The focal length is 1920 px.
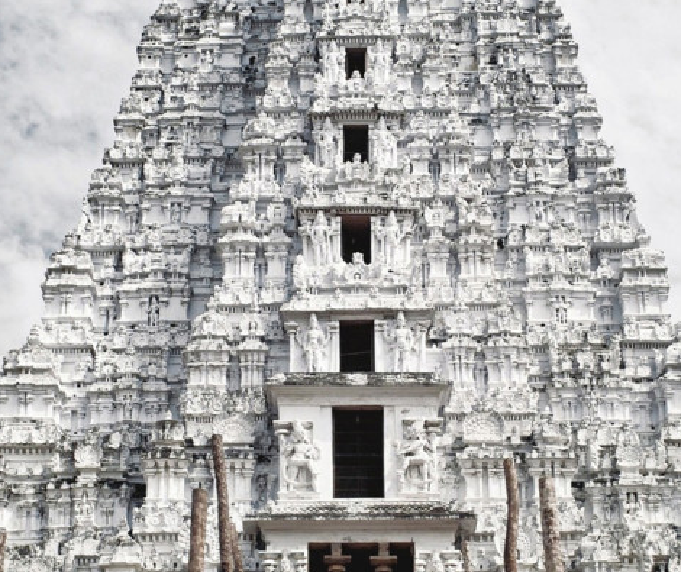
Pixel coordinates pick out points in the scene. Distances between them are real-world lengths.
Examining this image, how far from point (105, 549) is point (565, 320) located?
12.4m

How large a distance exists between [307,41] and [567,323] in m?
10.2

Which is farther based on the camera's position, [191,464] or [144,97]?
[144,97]

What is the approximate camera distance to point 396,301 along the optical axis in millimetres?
40963

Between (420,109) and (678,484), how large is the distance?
11653mm

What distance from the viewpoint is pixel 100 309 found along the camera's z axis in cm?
4642

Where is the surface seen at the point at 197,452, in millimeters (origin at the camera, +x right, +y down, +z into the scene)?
(-3122, 3642, 41940)

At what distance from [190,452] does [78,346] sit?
481 centimetres

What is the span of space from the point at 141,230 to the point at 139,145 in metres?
2.70

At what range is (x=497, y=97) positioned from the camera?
49171 mm

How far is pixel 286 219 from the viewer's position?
45534mm

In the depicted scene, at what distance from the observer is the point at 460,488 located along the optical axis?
4149 cm

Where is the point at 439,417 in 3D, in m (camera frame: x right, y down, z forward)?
(2.09, 2.78, 40.42)

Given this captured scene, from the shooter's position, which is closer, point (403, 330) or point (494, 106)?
point (403, 330)

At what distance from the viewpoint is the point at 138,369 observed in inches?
1777

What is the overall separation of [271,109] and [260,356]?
712 cm

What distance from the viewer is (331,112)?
44676 mm

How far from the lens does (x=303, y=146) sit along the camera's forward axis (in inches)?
1839

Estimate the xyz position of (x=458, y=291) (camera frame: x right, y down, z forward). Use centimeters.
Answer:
(275, 14, 4471)

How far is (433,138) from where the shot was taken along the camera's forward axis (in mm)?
47882
